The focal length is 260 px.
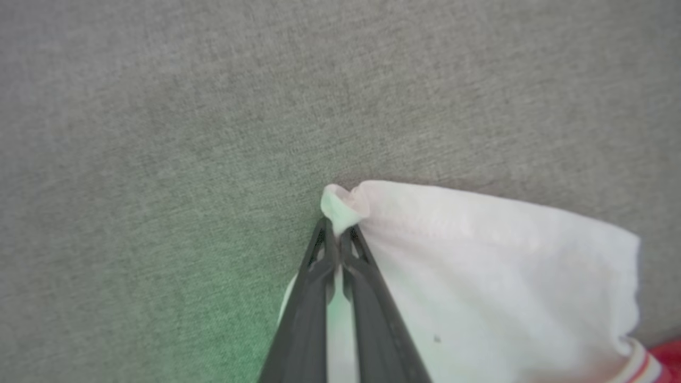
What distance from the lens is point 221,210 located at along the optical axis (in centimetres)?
9.1

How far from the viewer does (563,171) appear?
0.323 feet

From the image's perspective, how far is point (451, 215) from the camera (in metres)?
0.09

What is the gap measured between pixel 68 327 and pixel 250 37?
0.420ft

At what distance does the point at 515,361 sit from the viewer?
0.10m

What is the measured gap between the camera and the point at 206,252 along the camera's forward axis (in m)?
0.09

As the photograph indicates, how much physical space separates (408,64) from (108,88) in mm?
104

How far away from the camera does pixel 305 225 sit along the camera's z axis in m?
0.09

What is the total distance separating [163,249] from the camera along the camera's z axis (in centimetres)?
9.2

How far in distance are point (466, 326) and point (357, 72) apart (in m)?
0.10

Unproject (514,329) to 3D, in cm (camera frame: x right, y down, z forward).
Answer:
(6.6, 4.8, 9.8)

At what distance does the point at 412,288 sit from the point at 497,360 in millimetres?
46

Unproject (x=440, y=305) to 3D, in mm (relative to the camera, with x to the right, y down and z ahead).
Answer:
(37, 38, 96)

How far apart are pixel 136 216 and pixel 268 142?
0.05 m

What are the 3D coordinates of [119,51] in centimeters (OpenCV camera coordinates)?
(-7.6, -5.2, 8.4)

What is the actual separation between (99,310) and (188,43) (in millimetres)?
103

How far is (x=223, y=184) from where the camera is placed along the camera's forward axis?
90mm

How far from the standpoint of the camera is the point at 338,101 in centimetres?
9.0
